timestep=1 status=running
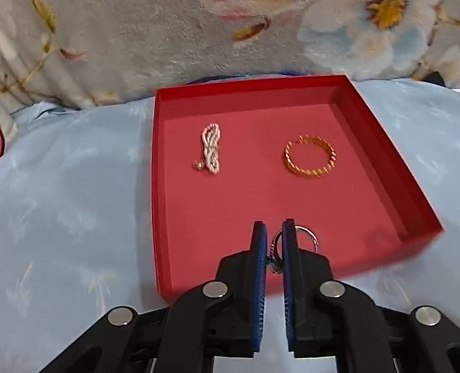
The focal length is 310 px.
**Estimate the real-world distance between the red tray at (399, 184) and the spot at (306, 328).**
261 millimetres

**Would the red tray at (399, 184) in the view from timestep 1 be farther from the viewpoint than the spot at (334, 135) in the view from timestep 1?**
no

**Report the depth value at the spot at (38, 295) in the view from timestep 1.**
237 millimetres

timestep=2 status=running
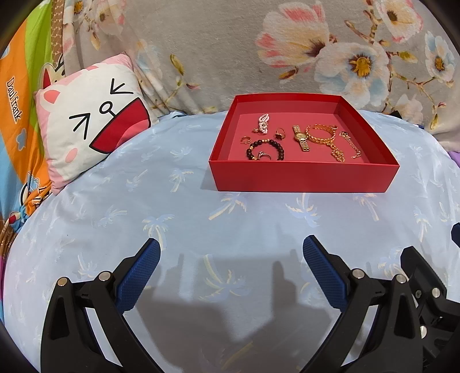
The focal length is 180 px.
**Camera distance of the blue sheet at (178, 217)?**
196 millimetres

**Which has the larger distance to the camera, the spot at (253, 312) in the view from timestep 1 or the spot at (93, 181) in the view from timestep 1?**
the spot at (93, 181) in the view from timestep 1

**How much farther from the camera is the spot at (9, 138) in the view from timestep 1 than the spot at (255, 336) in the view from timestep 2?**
267 millimetres

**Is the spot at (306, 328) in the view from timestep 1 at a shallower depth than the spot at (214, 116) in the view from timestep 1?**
yes

